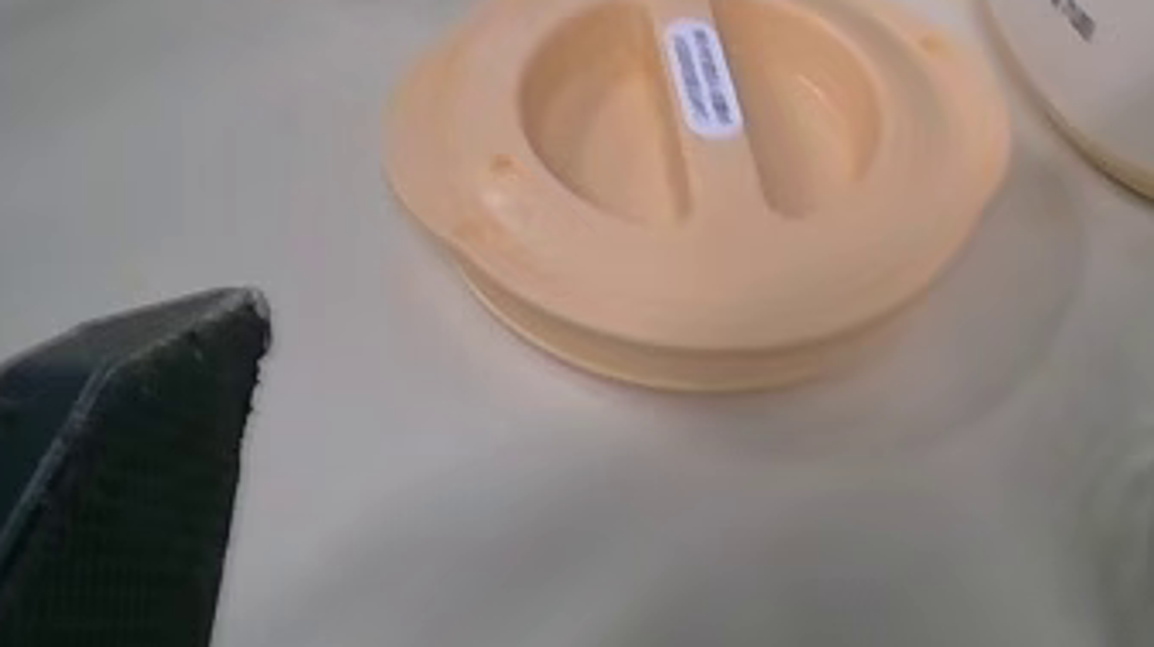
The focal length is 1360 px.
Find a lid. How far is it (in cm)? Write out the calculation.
Position in the image: (693, 155)
Endpoints: (462, 24), (919, 294)
Apparent size = sqrt((919 - 462)^2 + (294 - 24)^2) = 531 px
Physical size ≈ 12.4 cm
Distance = focal length * physical size / apparent size = 1360 * 12.4 / 531 = 31.8 cm
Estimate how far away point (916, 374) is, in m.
0.285
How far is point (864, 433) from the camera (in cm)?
27.6
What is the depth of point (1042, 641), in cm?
24.8
